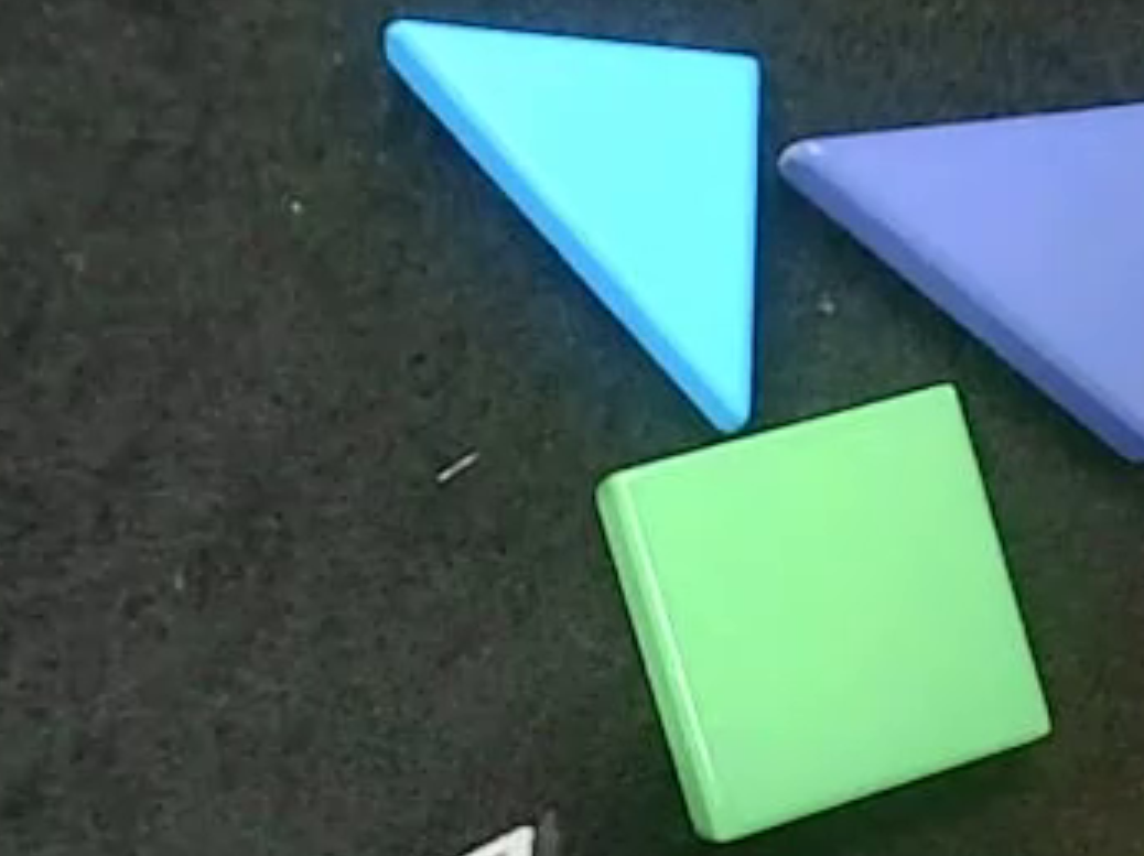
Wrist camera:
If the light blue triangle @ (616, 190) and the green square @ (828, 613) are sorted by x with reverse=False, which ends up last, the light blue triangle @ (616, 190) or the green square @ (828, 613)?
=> the green square
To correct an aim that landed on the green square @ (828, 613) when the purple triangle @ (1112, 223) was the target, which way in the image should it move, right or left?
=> right
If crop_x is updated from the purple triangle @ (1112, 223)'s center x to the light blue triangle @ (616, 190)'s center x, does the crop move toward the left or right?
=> left
